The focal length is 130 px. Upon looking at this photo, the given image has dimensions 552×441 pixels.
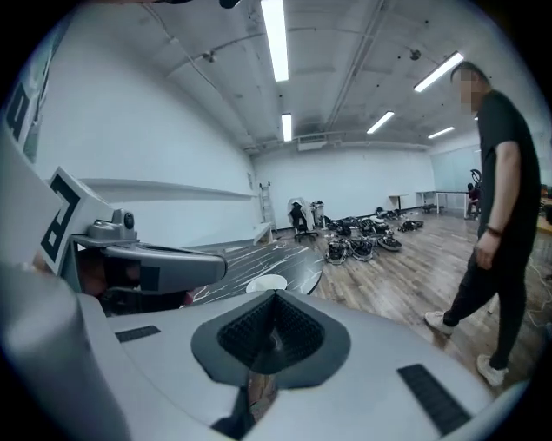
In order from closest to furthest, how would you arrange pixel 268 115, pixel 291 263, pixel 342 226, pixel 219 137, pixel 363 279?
pixel 291 263
pixel 363 279
pixel 219 137
pixel 268 115
pixel 342 226

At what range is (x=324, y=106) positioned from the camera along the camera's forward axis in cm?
272.1

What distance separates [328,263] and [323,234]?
159.6 cm

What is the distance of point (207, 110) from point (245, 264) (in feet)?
9.76

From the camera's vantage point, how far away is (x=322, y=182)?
4.55m

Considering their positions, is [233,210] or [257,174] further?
[257,174]

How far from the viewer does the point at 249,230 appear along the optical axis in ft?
5.33

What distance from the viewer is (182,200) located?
1521 mm

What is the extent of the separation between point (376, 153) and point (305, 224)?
172.90 inches

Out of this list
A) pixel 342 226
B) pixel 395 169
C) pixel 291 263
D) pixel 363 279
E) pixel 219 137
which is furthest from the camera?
pixel 395 169

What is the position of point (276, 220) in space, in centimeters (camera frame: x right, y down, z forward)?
(-0.1, 1.8, 497.3)

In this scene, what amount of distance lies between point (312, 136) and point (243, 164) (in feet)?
7.95

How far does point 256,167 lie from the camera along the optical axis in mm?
4841

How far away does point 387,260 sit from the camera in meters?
1.53

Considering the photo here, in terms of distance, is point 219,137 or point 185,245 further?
point 219,137

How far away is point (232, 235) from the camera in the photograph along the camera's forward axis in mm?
1488

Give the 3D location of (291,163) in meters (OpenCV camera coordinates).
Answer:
(0.578, -2.119, 4.641)

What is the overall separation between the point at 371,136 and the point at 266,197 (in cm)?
457.8

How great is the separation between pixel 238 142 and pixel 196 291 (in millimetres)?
4111

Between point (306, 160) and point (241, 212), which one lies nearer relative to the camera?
point (241, 212)

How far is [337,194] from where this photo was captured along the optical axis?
14.783 feet

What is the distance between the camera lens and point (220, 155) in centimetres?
243.1

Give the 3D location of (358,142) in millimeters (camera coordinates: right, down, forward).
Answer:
(2901, -2763, 3794)
